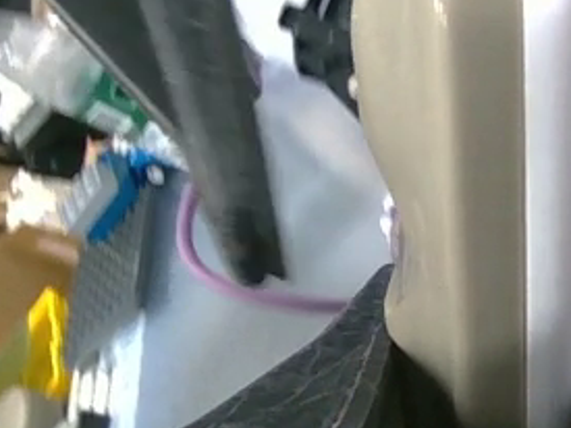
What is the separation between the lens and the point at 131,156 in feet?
2.98

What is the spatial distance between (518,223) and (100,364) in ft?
2.66

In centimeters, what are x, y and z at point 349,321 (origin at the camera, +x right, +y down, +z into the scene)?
(0.9, 1.4, 12.0)

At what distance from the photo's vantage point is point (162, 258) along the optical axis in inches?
33.23

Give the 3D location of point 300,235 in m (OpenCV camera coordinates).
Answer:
(0.013, 0.015, 0.660)

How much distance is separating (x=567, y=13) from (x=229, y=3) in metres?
0.04

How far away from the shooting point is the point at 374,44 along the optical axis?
80 mm

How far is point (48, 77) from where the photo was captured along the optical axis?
79.2cm

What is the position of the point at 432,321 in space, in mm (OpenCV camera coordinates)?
(15, 11, 88)

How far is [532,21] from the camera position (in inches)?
2.72

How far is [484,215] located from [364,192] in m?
0.54

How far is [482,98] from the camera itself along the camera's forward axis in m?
0.07

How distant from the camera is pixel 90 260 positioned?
0.97m

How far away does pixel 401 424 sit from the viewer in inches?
4.31

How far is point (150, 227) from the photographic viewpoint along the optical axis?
0.88m

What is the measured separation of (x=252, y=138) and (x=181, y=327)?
26.62 inches
